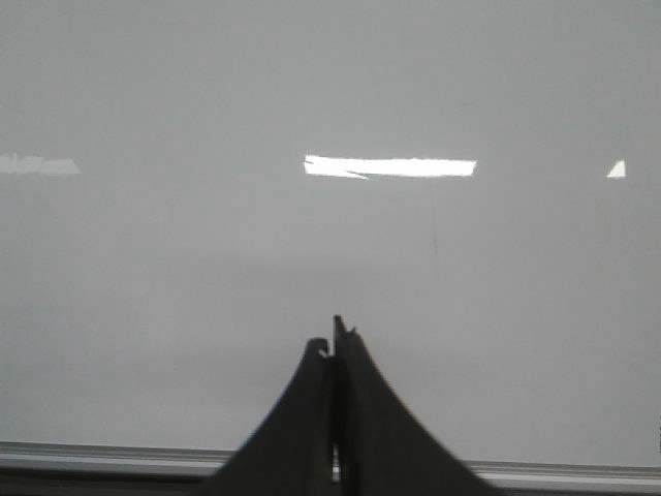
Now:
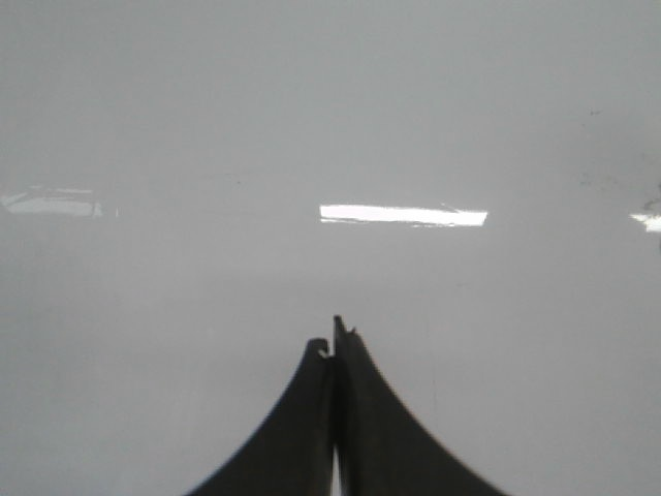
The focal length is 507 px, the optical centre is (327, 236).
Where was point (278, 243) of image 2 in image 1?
[240, 58]
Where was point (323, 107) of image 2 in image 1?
out of view
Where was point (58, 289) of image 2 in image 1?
out of view
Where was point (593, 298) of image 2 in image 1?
[622, 110]
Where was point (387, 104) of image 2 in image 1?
out of view
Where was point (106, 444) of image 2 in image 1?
[44, 309]
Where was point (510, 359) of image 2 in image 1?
[523, 188]
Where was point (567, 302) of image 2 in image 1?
[591, 117]
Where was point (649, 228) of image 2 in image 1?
out of view
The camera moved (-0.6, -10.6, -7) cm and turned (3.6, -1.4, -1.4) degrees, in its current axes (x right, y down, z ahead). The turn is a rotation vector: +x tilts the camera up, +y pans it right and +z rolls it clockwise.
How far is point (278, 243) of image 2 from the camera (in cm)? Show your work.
Match in image 1: (240, 58)
Lens distortion: small
Corrected for the turn = (240, 58) rotated by (-3.6, 1.4, 1.4) degrees = (258, 92)
Parallax in y = 92 - 243 = -151 px
Pixels from centre = 92 - 236 = -144 px
Depth = (focal length * move down - pixels from centre * move ahead) / parallax = (507 * (-10.6) - (-144) * (-7)) / (-151) = (-5374.2 - 1008) / (-151) = -6382.2 / (-151) = 42.3 cm
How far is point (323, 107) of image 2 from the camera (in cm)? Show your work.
Match in image 1: out of view, so can't triangulate
Depth ~ 43.0 cm
